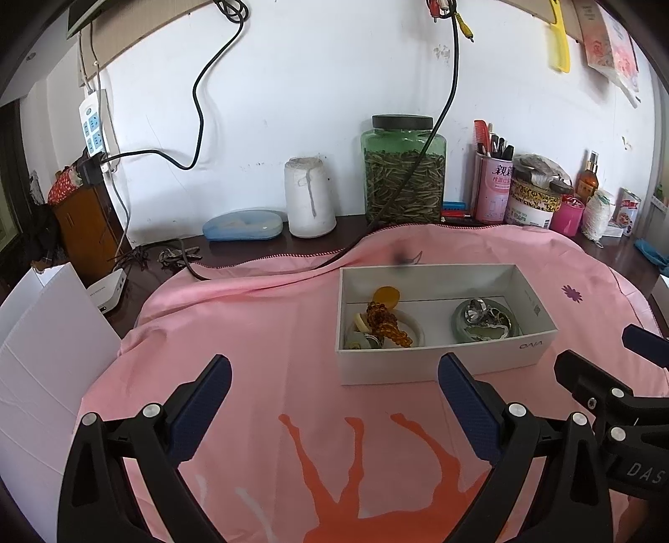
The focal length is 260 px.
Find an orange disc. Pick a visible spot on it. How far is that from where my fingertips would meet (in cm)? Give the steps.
Where the fingertips would meet: at (334, 351), depth: about 13.1 cm
Orange disc: at (387, 295), depth: about 23.7 cm
Forward = object depth - fingertip depth = 23.7 - 13.1 = 10.6 cm
Right of the fingertips: about 4.9 cm
Down from the fingertips: about -2.4 cm
Straight-line distance = sqrt(forward^2 + right^2 + down^2) = sqrt(10.6^2 + 4.9^2 + (-2.4)^2) = 11.9 cm
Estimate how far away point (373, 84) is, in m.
0.29
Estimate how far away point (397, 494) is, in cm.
12.3
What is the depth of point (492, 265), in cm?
22.3
